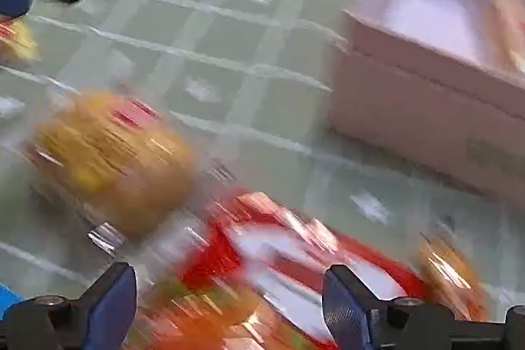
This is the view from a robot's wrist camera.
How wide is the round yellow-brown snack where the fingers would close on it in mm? 63
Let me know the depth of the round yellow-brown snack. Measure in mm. 208
